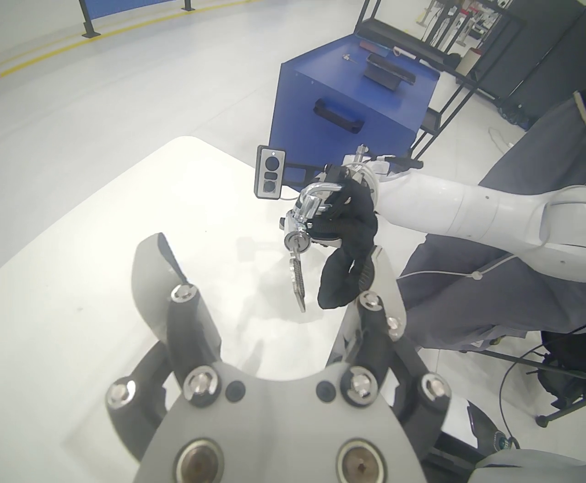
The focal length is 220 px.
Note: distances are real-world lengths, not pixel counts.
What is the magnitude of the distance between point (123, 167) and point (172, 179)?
1.102 metres

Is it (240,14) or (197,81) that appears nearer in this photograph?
(197,81)

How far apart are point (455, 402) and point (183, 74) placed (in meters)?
2.856

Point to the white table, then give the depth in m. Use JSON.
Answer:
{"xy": [90, 257], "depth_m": 0.398}

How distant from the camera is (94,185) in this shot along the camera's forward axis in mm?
1209

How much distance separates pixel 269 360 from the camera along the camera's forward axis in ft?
1.229

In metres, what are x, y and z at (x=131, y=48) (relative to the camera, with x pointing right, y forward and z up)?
(-1.553, 2.036, 1.956)

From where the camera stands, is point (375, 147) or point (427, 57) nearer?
point (375, 147)

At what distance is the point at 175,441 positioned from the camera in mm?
48

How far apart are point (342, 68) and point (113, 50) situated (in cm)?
262.4

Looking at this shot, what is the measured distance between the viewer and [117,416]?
6.0cm

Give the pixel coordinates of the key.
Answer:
(296, 276)

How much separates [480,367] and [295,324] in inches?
53.89

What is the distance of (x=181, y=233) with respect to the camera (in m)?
0.461

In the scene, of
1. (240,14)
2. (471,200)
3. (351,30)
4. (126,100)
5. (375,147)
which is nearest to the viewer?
(471,200)

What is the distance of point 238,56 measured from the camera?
2301 mm

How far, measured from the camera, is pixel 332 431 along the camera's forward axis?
0.053 meters

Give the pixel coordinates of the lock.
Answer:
(306, 208)

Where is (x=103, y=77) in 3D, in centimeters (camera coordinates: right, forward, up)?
(-154.6, 171.9, 139.7)

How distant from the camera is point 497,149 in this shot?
2.576 metres
